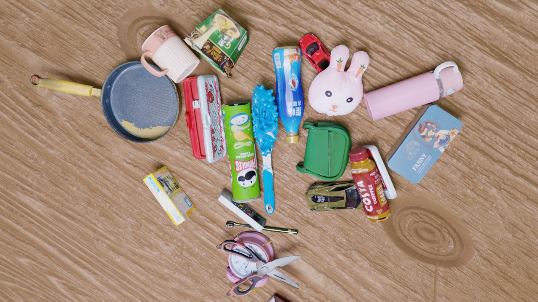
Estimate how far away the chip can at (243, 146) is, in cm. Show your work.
Edge pixels: (235, 102), (247, 202)
Actual size parallel to the image plane ≈ 24.0 cm
Apparent size = √((247 - 235)² + (202 - 102)²) = 101 px
Focal length ≈ 390 px
Distance = focal length · actual size / apparent size = 390 · 24.0 / 101 = 92.7 cm
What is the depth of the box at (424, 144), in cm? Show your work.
Edge pixels: (446, 111), (398, 174)
Actual size parallel to the image plane ≈ 17.8 cm
Apparent size = √((446 - 398)² + (174 - 111)²) = 79 px
Distance = focal length · actual size / apparent size = 390 · 17.8 / 79 = 87.9 cm
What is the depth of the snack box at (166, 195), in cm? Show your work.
Edge pixels: (153, 172), (186, 218)
Actual size parallel to the image plane ≈ 14.1 cm
Apparent size = √((186 - 153)² + (218 - 172)²) = 57 px
Distance = focal length · actual size / apparent size = 390 · 14.1 / 57 = 96.5 cm
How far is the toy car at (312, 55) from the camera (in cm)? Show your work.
Edge pixels: (303, 36), (327, 67)
Actual size parallel to the image plane ≈ 8.9 cm
Apparent size = √((327 - 303)² + (67 - 36)²) = 39 px
Distance = focal length · actual size / apparent size = 390 · 8.9 / 39 = 89.0 cm
